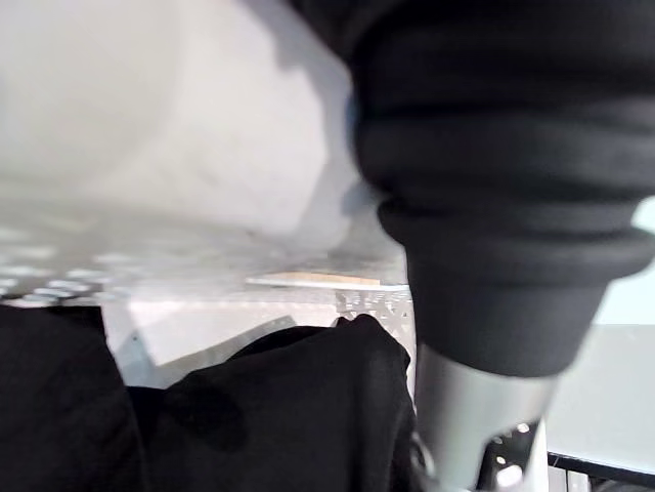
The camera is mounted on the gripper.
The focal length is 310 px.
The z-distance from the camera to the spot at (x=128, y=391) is 126 mm.
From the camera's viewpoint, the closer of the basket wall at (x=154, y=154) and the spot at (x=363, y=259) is the basket wall at (x=154, y=154).
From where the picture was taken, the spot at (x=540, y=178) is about 38 mm away.
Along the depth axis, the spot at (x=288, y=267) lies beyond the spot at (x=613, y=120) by 69 mm.
